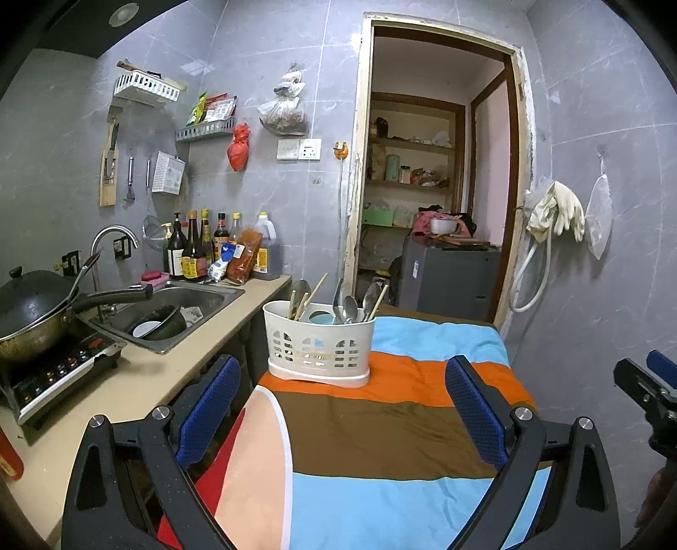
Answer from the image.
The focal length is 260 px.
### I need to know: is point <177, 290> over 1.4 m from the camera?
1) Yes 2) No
2)

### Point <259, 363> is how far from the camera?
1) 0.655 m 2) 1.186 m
2)

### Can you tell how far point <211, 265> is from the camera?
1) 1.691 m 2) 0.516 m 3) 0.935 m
3)

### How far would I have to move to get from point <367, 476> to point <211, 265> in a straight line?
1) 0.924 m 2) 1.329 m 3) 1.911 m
1)

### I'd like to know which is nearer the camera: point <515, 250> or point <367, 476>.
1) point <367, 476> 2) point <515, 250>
1)

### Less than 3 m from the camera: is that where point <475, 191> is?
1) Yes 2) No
1)

